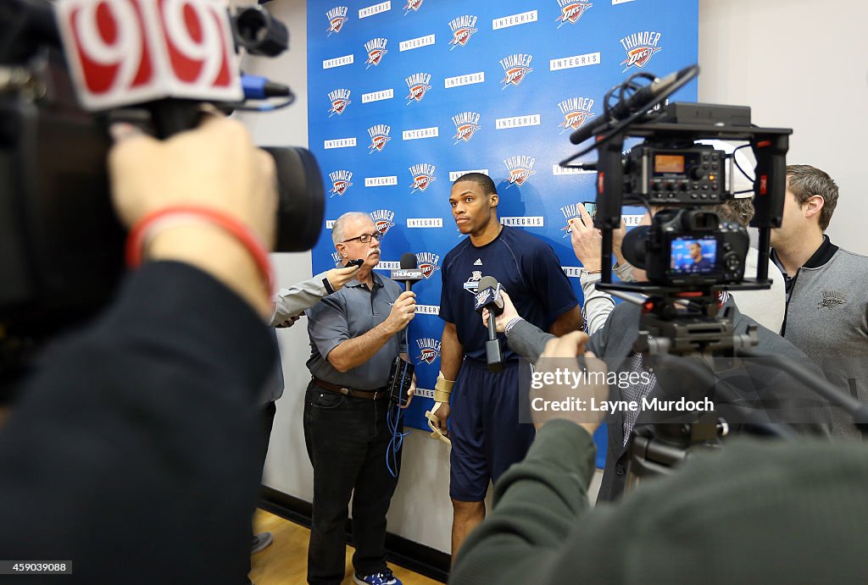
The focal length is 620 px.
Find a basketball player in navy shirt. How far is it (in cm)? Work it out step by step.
Position in the image: (468, 339)
Opposite edges: (455, 552), (492, 180)
Size in the image = sqrt((492 - 455)^2 + (552 - 180)^2) = 374 px
Physical size ≈ 141.2 cm
Distance = focal length * physical size / size in the image = 620 * 141.2 / 374 = 234.1 cm
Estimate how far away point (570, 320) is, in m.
2.27
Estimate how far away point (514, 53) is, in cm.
232.8
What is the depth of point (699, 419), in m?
1.08
